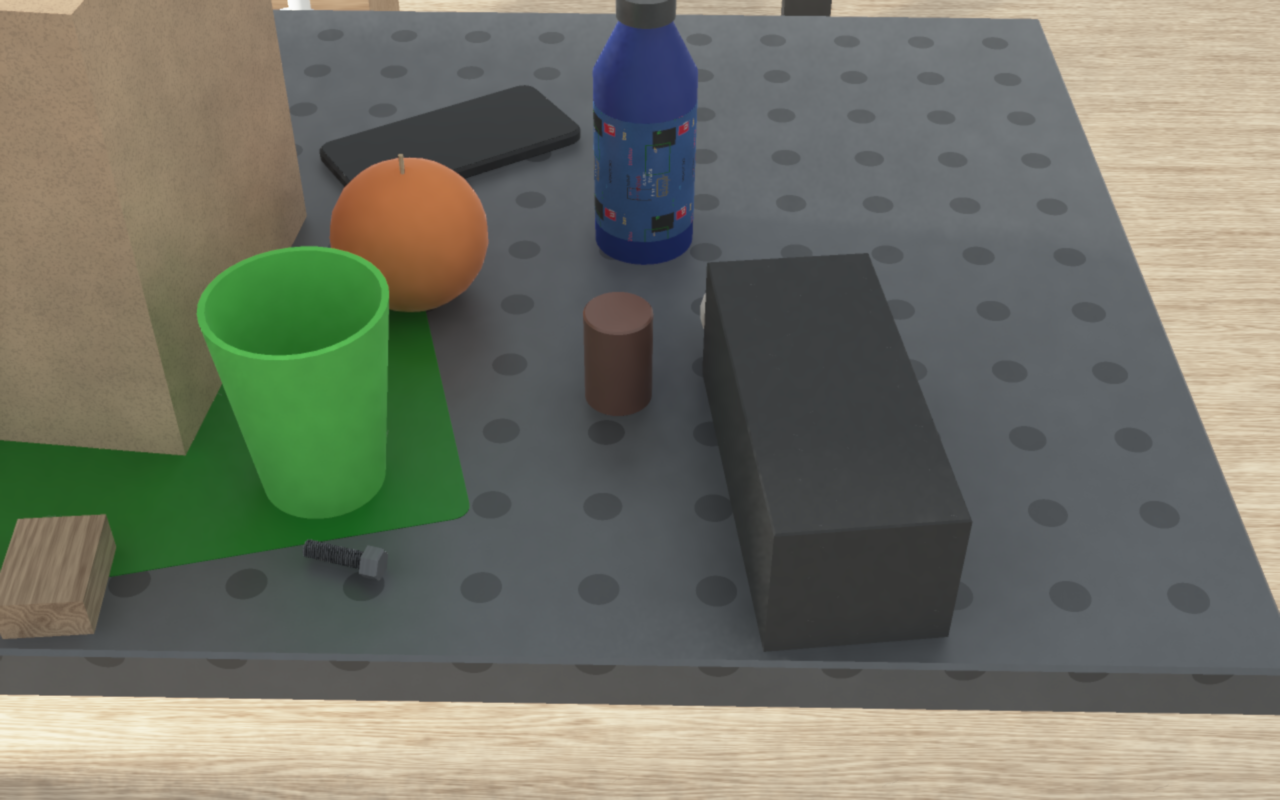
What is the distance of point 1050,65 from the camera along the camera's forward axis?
98.6 centimetres

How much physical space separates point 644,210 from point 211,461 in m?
0.26

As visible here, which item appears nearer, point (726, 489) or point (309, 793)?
point (726, 489)

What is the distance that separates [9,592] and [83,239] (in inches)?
5.76

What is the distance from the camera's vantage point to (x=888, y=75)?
975 mm

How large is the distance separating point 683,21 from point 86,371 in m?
0.52

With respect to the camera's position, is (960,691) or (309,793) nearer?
(960,691)

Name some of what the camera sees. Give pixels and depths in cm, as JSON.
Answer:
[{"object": "cylinder", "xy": [618, 353], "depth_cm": 69.3}, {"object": "block", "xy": [55, 576], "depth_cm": 61.1}]

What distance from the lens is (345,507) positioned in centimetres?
66.4

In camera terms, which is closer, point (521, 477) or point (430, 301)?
point (521, 477)

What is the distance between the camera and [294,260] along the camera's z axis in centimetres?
65.0

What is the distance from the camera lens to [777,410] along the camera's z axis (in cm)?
61.9

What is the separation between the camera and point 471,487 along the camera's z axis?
681mm

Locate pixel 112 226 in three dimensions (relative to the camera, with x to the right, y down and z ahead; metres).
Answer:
(-0.215, -0.071, 0.614)

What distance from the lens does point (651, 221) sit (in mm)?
795

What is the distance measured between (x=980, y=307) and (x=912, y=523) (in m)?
0.25

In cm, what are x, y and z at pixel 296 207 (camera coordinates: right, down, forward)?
(-18.9, -10.6, 82.7)

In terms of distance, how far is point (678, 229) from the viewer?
31.77 inches
